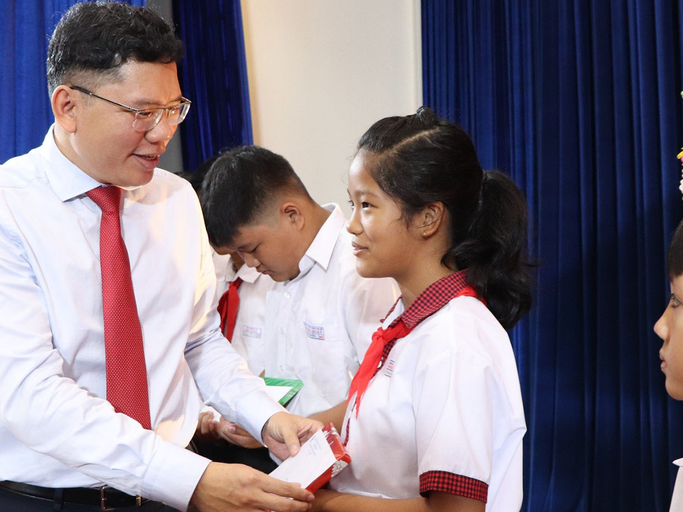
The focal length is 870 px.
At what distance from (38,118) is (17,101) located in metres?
0.11

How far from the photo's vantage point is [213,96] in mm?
4132

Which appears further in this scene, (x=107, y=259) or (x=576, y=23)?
(x=576, y=23)

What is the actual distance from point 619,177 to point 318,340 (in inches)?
65.9

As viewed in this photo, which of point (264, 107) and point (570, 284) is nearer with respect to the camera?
point (570, 284)

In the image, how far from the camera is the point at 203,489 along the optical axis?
1.48 meters

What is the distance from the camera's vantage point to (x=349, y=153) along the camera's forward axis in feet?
15.3

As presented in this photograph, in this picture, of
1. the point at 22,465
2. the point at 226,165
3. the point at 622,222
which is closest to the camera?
the point at 22,465

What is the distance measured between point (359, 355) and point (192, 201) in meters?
0.67

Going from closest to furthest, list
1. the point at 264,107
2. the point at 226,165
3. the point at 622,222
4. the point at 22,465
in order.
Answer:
1. the point at 22,465
2. the point at 226,165
3. the point at 622,222
4. the point at 264,107

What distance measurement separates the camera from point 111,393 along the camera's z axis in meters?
1.56

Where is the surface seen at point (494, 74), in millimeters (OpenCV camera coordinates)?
(758, -897, 4278)

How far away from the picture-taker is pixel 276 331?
8.41ft

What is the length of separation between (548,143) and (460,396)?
273 cm

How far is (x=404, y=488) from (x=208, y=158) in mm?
2873

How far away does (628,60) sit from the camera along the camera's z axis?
137 inches

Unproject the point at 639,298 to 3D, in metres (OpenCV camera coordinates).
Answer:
(1.17, 0.17, 3.39)

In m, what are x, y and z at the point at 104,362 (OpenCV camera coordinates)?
(-0.43, 0.19, 1.59)

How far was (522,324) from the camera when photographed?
4119 mm

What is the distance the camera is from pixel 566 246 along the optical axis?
3.77 m

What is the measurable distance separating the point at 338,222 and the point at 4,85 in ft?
6.20

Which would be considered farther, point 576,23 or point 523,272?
point 576,23

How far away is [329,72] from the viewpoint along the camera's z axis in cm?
464
